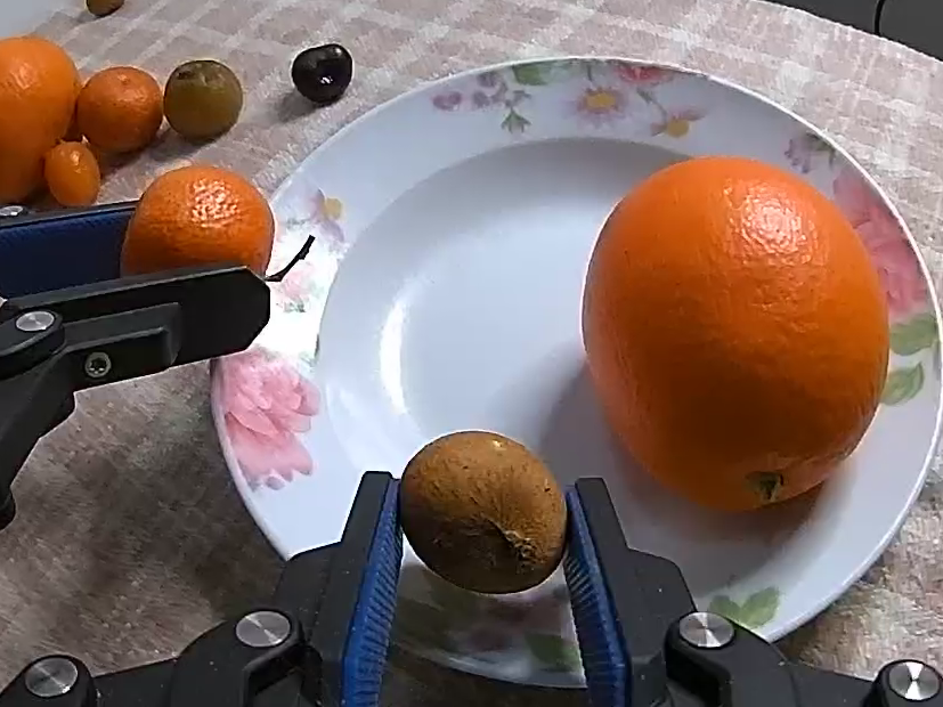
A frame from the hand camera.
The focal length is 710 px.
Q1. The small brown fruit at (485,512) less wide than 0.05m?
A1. Yes.

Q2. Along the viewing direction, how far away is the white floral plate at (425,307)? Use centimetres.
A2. Close to 19.6cm.

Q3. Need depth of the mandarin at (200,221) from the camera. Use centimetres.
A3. The depth is 13.4cm.

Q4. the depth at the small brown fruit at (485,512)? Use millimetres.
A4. It's about 107mm away.

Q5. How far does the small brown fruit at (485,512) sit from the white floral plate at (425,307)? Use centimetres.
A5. approx 9.7cm

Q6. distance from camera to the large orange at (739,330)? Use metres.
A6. Somewhere near 0.114m.

